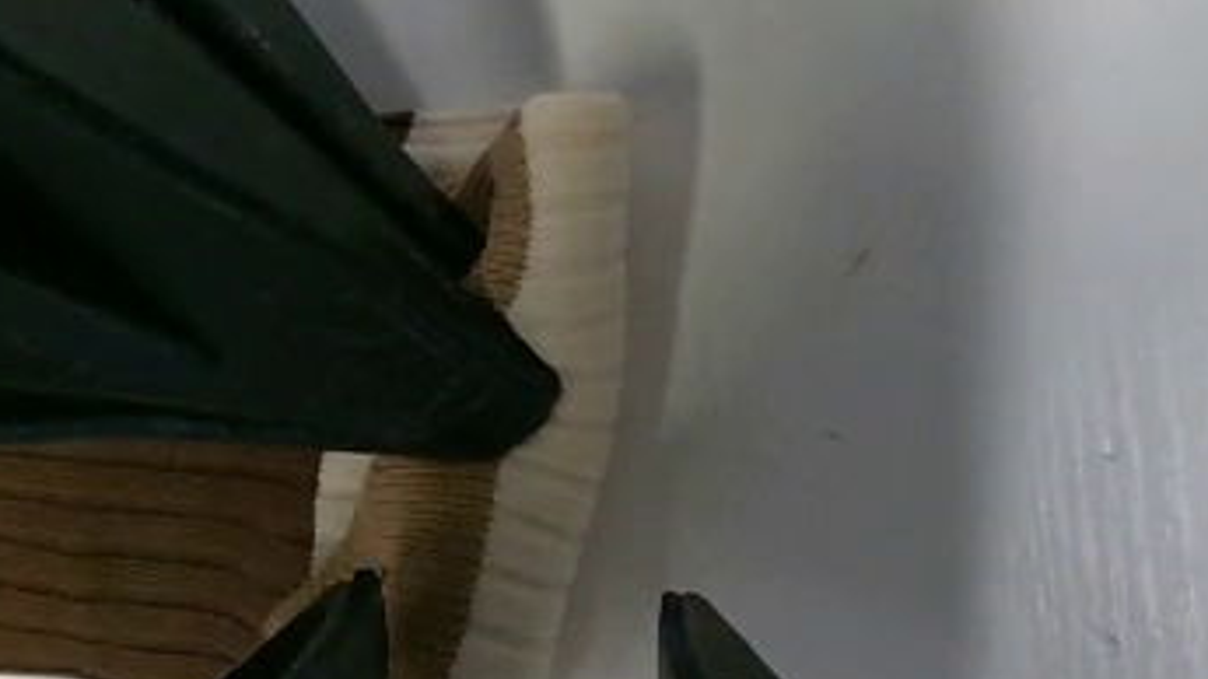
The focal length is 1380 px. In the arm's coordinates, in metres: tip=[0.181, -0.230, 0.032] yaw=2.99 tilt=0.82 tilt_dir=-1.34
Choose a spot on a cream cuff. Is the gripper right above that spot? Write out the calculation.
Cream cuff: at (554, 362)
Spot straight below the gripper: (559, 593)
Gap right in the image ≈ 0.001 m
Gap up in the image ≈ 0.027 m
Image right, in the arm's axes = (cos(yaw), sin(yaw)) = (cos(2.99), sin(2.99)) = (-0.989, 0.151)
Image up, in the arm's axes = (-sin(yaw), cos(yaw)) = (-0.151, -0.989)
Move = gap right × image right + gap up × image up = 0.001 × (-0.989, 0.151) + 0.027 × (-0.151, -0.989) = (-0.005, -0.027) m
Goal = tip + move = (0.181, -0.230) + (-0.005, -0.027) = (0.176, -0.257) m
Distance to move = √((-0.005)² + (-0.027)²) = 0.027 m
Lined up (within 0.02 m)? 0.027 ≥ 0.02, so no
